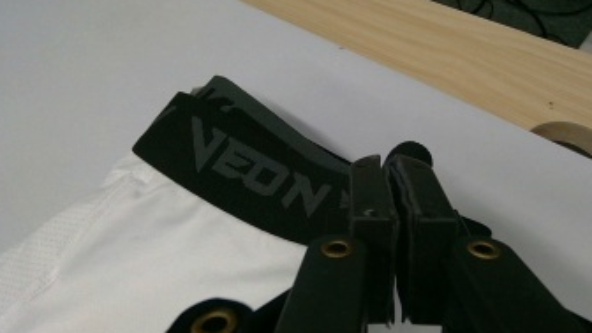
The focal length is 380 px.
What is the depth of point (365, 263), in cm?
6.7
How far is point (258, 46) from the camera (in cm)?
26.7
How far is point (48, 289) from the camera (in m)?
0.179
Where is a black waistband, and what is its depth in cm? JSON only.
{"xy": [217, 141], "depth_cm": 16.5}
